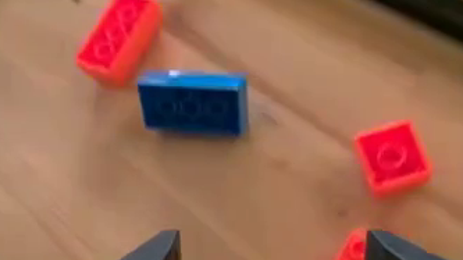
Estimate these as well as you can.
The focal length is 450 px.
Q1. To push the red block at (395,161) off the nearer of the photo's left and right edges, which side of it do I poke, left or right?
A1. Left.

Q2. To correct an aim that landed on the red block at (395,161) when the orange block at (123,35) was the target, which way in the image should it move, right or left?
A2. Left.

Q3. If the gripper drifted off the blue block at (193,102) and ended up over the orange block at (123,35), which way did it drift, left or right?
A3. Left.

